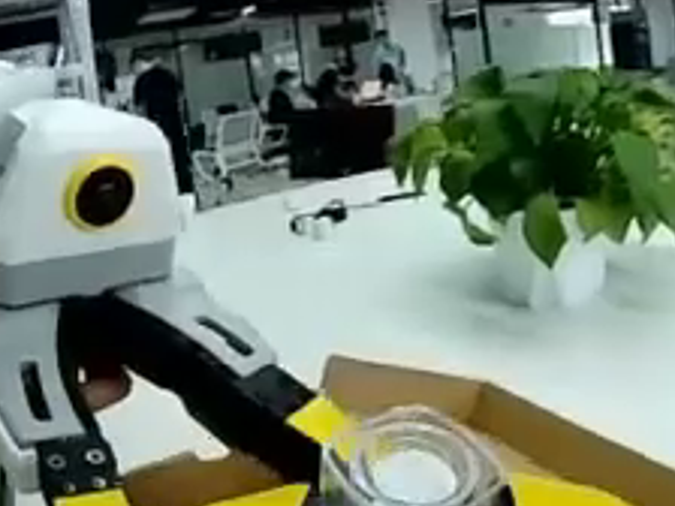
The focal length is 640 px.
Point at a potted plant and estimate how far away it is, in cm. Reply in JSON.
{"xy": [574, 158], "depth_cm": 66.4}
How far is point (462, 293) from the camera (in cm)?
85.3
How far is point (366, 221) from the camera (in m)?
1.345
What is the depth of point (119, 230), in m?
0.206
